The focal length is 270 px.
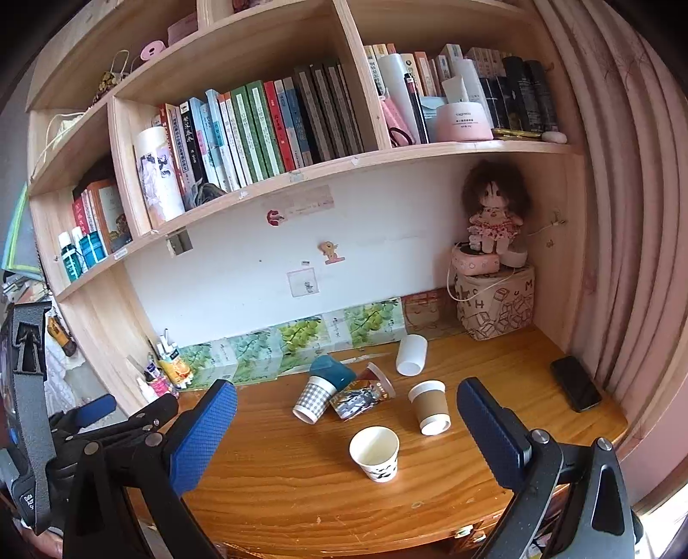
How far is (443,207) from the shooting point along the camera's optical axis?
23.97 inches

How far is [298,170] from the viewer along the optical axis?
0.969ft

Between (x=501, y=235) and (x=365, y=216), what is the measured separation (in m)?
0.327

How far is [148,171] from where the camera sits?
287mm

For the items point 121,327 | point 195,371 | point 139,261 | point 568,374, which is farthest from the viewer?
point 195,371

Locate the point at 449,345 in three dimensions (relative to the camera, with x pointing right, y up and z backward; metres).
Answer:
(0.257, -0.104, -0.642)

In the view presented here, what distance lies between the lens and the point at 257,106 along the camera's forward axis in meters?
0.356

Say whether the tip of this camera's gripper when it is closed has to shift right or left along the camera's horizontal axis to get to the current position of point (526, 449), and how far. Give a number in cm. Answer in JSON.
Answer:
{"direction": "right", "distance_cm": 5.3}

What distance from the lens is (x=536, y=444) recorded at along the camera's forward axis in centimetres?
6.0

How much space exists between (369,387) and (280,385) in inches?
10.99

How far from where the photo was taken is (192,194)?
13.47 inches

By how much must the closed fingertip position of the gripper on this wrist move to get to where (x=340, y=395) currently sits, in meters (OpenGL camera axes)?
(-0.017, -0.140, -0.367)

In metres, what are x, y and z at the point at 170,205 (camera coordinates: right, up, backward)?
(-0.283, 0.157, -0.331)

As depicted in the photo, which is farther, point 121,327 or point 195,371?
point 195,371

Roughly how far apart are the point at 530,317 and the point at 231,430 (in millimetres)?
816

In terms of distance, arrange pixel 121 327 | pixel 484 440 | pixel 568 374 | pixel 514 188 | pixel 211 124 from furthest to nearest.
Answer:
pixel 121 327, pixel 514 188, pixel 568 374, pixel 211 124, pixel 484 440

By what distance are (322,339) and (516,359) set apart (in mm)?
524

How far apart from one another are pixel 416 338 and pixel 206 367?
68.3 cm

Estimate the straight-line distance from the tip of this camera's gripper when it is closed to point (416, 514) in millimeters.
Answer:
343

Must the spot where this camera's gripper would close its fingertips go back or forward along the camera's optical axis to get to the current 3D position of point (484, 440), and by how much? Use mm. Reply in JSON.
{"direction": "back", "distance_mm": 48}

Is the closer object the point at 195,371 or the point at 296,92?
the point at 296,92

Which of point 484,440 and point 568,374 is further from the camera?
point 568,374

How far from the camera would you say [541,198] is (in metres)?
0.446

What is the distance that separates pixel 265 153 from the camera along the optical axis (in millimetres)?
400

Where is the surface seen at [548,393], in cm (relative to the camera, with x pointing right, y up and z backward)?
(41.0, -18.2, -40.6)

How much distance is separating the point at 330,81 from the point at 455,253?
48.4 cm

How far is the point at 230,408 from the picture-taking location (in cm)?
10.3
